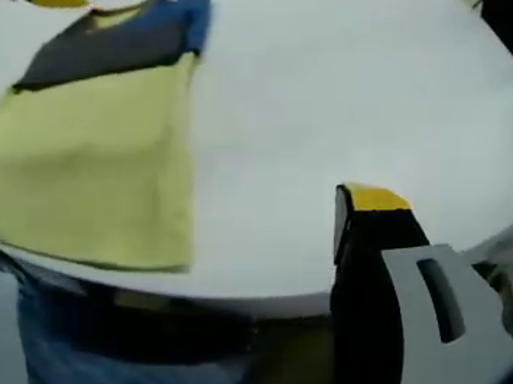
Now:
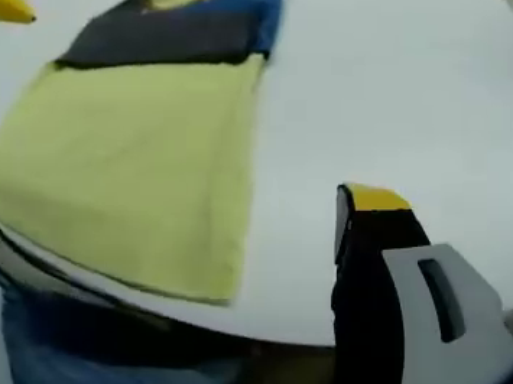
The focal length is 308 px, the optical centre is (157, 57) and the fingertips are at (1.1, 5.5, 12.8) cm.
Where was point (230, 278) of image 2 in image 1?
[181, 246]
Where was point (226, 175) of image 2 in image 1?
[167, 160]
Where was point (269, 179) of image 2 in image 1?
[207, 158]
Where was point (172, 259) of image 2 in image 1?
[128, 237]
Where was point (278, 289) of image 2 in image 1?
[227, 250]
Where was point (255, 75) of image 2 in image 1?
[187, 72]
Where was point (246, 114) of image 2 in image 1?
[182, 107]
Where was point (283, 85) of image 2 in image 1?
[216, 78]
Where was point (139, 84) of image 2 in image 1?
[87, 95]
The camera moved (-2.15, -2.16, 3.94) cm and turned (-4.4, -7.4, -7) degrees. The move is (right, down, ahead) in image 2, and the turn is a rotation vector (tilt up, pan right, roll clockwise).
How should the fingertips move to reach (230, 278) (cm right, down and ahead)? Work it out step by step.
Same point in image 1: (181, 246)
Lens distortion: too large to triangulate
Estimated depth ≈ 16.3 cm
Right of the camera ≈ 4.9 cm
Down from the camera ≈ 14.9 cm
From the fingertips = (right, down, depth) - fingertips = (4.9, 14.9, 16.3) - (1.1, 5.5, 12.8) = (3.8, 9.4, 3.5) cm
Between the fingers? no
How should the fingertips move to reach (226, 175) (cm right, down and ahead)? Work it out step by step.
Same point in image 1: (167, 160)
Lens distortion: too large to triangulate
Estimated depth ≈ 23.0 cm
Right of the camera ≈ 5.5 cm
Down from the camera ≈ 9.5 cm
From the fingertips = (right, down, depth) - fingertips = (5.5, 9.5, 23.0) - (1.1, 5.5, 12.8) = (4.4, 4.0, 10.2) cm
Between the fingers? no
